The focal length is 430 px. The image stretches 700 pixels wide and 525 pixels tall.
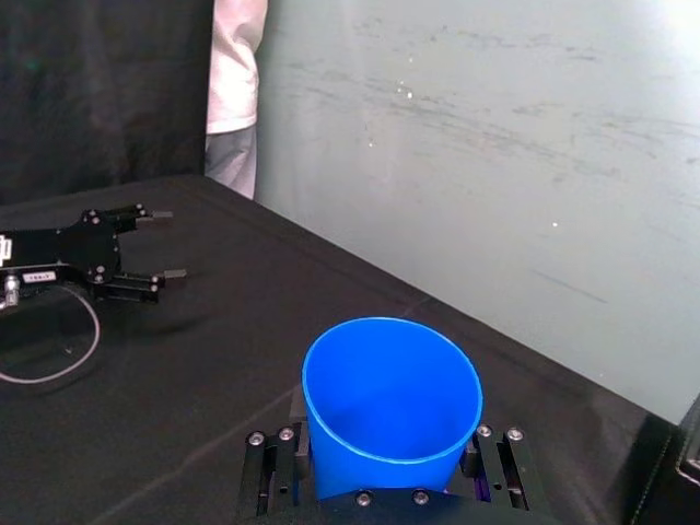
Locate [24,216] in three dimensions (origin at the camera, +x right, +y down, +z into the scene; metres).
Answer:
(-0.494, -0.080, 0.639)

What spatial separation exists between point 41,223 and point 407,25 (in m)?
0.665

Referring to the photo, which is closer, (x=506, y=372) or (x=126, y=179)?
(x=506, y=372)

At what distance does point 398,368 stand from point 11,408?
1.156ft

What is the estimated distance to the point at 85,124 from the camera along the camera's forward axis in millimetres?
688

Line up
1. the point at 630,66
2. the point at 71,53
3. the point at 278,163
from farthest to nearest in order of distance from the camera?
the point at 278,163 > the point at 71,53 > the point at 630,66

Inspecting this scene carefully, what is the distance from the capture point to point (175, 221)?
664 millimetres

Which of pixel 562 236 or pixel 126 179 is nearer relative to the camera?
pixel 562 236

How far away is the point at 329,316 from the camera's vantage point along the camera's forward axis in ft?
1.609

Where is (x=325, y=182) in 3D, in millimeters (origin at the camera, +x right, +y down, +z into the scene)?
(-68, -206, 1016)

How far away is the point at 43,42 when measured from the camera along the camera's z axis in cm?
61.1

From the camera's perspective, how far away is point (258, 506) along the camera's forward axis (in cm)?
13.6

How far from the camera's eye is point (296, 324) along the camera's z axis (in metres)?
0.474

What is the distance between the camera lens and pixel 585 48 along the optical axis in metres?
0.563

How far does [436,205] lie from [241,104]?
48.0cm

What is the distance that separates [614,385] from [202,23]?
0.909m

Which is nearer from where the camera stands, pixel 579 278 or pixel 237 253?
pixel 237 253

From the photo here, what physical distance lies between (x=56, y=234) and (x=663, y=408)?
0.788m

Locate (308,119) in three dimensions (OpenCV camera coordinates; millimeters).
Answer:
(-105, -345, 992)

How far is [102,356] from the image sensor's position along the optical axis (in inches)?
16.04

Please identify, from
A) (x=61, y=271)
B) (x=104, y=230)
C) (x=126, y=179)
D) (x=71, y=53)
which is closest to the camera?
(x=61, y=271)

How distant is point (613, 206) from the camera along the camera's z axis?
59.5 centimetres

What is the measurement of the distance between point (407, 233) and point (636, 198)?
41.0 cm
